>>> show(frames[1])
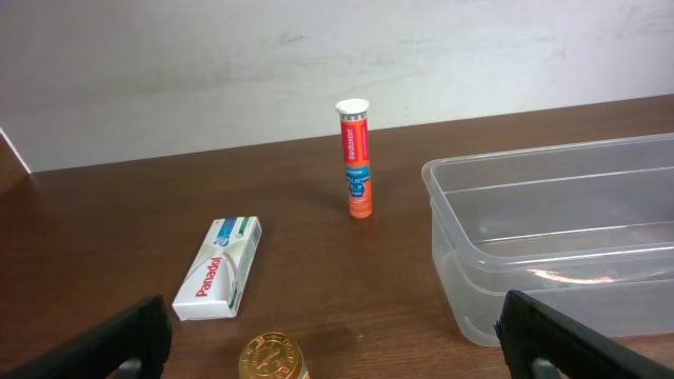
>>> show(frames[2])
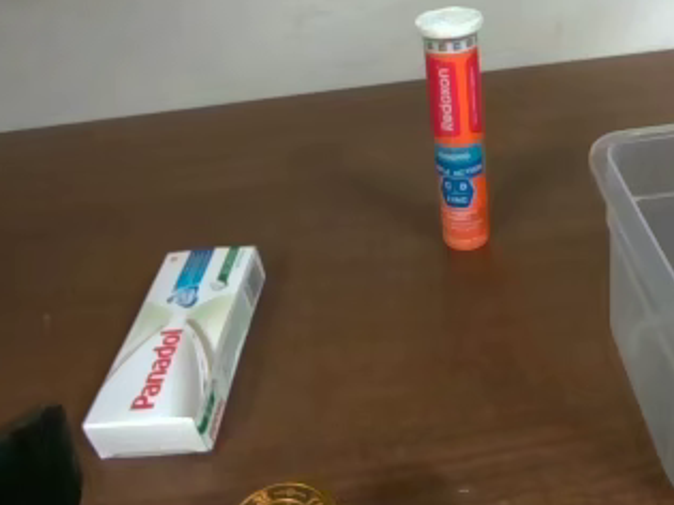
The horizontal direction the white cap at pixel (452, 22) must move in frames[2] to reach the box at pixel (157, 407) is left.
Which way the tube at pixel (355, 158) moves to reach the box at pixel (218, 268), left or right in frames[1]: left.
